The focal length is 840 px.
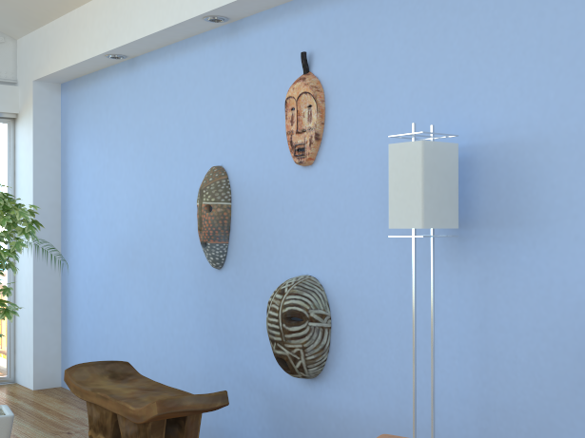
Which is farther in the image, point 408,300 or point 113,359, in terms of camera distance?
point 113,359

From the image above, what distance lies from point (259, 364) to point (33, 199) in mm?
2779

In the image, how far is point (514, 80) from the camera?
2.82 m

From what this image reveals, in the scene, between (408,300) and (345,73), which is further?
(345,73)

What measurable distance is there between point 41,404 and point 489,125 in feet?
12.9

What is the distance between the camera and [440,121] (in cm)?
311

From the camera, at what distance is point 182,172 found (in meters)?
4.77

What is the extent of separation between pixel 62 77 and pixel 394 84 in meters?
3.39

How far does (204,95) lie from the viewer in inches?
180

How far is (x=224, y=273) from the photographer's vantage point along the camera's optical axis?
439 cm

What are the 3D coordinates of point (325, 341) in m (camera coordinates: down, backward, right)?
(0.53, -3.64, 0.14)

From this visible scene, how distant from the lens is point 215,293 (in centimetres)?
447

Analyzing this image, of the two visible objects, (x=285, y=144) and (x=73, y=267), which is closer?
(x=285, y=144)

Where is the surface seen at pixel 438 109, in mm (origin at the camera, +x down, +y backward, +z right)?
(-409, -3124, 544)

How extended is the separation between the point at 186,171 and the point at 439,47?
2005 mm

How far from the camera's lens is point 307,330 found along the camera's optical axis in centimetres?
362

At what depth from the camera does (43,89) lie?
6225 mm

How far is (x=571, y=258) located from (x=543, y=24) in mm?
778

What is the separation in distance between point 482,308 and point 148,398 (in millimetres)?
1480

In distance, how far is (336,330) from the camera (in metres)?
3.63

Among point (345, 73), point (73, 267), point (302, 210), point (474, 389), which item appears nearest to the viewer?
point (474, 389)

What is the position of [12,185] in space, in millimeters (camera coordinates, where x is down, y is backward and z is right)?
(-248, -6500, -2075)

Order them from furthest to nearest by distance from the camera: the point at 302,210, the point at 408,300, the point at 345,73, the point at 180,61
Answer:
the point at 180,61 > the point at 302,210 > the point at 345,73 > the point at 408,300
